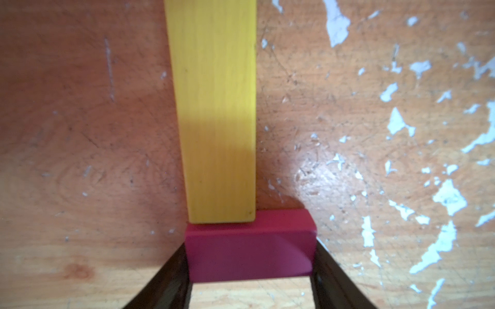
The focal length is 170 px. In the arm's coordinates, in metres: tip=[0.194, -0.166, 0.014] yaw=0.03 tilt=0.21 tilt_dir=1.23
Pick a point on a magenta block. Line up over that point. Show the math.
Magenta block: at (248, 248)
Spot straight below the gripper: (250, 247)
Error right in the image ≈ -0.002 m
Error up in the image ≈ 0.013 m
Image right, in the arm's axes = (cos(yaw), sin(yaw)) = (cos(0.03), sin(0.03)) = (1.000, 0.030)
Image up, in the arm's axes = (-sin(yaw), cos(yaw)) = (-0.030, 1.000)
Move = error right × image right + error up × image up = -0.002 × (1.000, 0.030) + 0.013 × (-0.030, 1.000) = (-0.002, 0.013) m
Goal = tip + move = (0.194, -0.166) + (-0.002, 0.013) = (0.192, -0.153) m
Length of the move = √((-0.002)² + 0.013²) = 0.013 m
Already lined up (within 0.02 m)? 0.013 < 0.02, so yes
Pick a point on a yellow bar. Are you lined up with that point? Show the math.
Yellow bar: at (216, 106)
Spot straight below the gripper: (250, 247)
Error right in the image ≈ -0.013 m
Error up in the image ≈ 0.071 m
Image right, in the arm's axes = (cos(yaw), sin(yaw)) = (cos(0.03), sin(0.03)) = (1.000, 0.030)
Image up, in the arm's axes = (-sin(yaw), cos(yaw)) = (-0.030, 1.000)
Move = error right × image right + error up × image up = -0.013 × (1.000, 0.030) + 0.071 × (-0.030, 1.000) = (-0.015, 0.071) m
Goal = tip + move = (0.194, -0.166) + (-0.015, 0.071) = (0.179, -0.095) m
Length of the move = √((-0.015)² + 0.071²) = 0.073 m
Lined up (within 0.02 m)? 0.073 ≥ 0.02, so no
